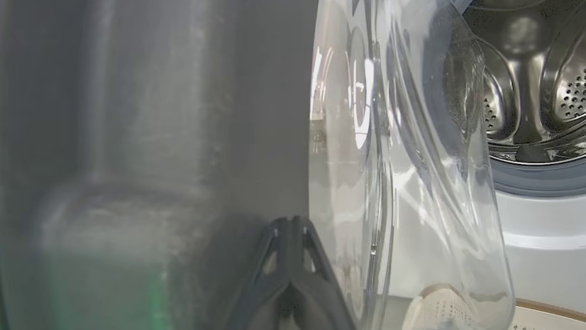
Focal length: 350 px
range to the surface at (548, 185): 450 millimeters.
measured distance the surface at (543, 296) to the surface at (548, 189): 177 millimeters.
distance from camera to the surface at (548, 183): 448 millimeters.
the surface at (548, 189) observed depth: 451 millimeters.
the surface at (585, 297) camera distance: 478 millimeters.
